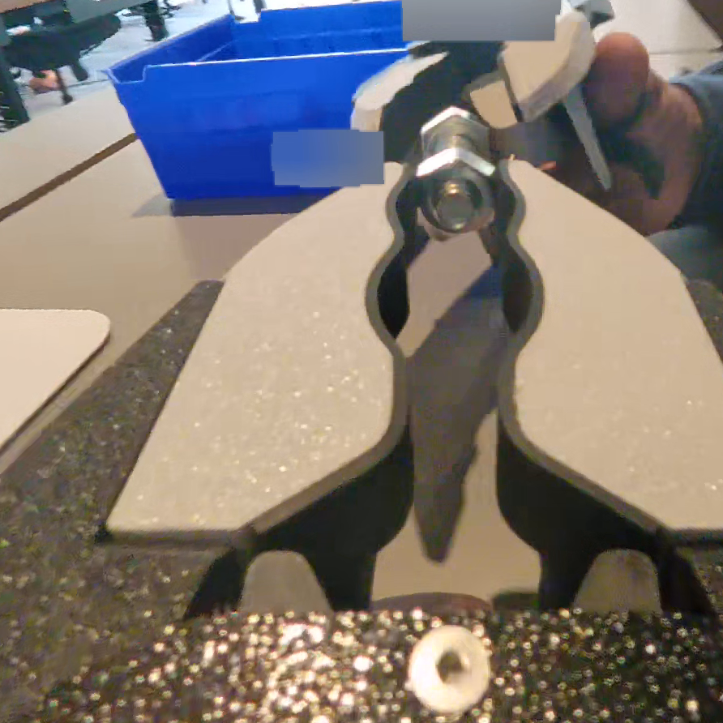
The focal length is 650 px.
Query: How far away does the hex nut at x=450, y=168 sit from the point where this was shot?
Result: 5.0 inches
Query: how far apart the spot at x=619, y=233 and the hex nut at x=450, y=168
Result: 1.7 inches
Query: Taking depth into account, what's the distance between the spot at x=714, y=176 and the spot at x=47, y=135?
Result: 25.5 inches
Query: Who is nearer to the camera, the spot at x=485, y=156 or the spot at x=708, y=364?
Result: the spot at x=708, y=364
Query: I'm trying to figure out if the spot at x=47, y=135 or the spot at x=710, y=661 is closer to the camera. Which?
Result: the spot at x=710, y=661
